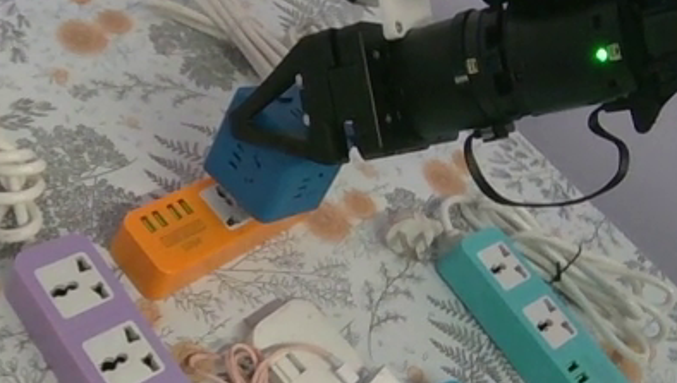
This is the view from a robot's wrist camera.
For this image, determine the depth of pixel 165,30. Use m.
about 0.623 m

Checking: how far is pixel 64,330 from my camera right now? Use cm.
about 36.8 cm

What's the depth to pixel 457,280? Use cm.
about 57.0 cm

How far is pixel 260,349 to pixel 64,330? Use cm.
about 12.1 cm

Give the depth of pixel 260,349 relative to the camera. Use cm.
about 44.0 cm

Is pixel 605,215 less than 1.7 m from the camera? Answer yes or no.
yes

